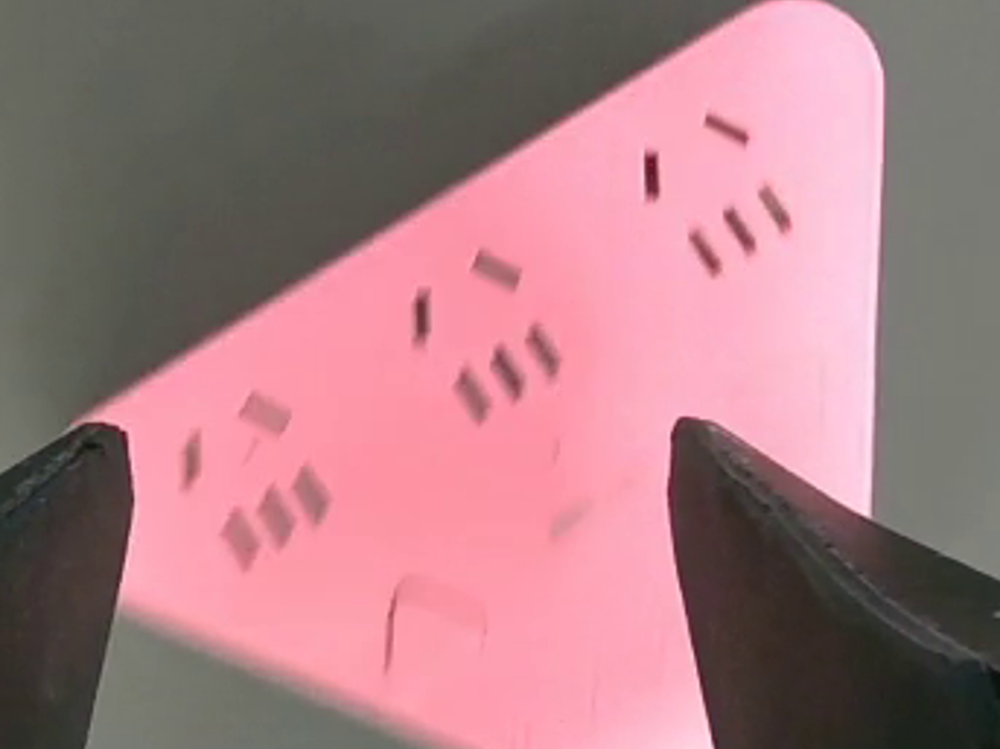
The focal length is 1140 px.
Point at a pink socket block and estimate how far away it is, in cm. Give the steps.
Position in the image: (403, 470)
Opposite edges: (382, 725), (681, 51)
Size in the image = sqrt((681 - 382)^2 + (725 - 51)^2) = 737 px
Physical size: about 11.1 cm
Distance = focal length * physical size / size in the image = 1140 * 11.1 / 737 = 17.2 cm
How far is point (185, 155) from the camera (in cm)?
19.9
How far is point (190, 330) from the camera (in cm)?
20.2
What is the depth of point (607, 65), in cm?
20.0
